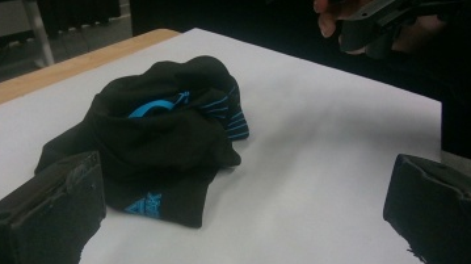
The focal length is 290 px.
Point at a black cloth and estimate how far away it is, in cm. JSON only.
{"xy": [163, 122], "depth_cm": 23.7}
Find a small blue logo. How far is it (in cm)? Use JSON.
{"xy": [144, 208], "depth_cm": 24.4}
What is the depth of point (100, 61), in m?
0.530
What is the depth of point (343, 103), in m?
0.434
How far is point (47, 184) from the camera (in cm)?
6.8
